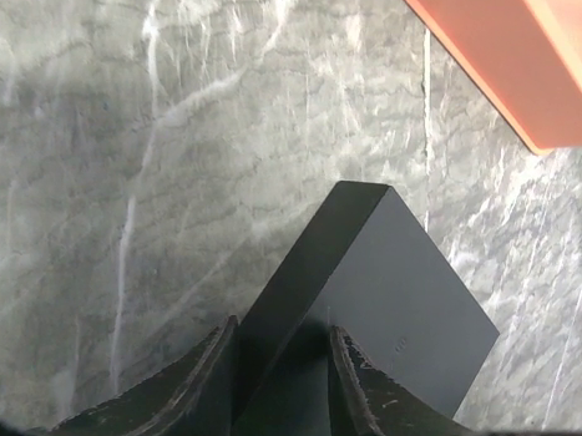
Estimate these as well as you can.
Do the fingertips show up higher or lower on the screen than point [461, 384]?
Higher

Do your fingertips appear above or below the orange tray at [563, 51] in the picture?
Below

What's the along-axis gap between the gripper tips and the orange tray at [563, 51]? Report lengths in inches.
3.6 inches

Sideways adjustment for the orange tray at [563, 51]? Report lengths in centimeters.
Right by 9.8 centimeters

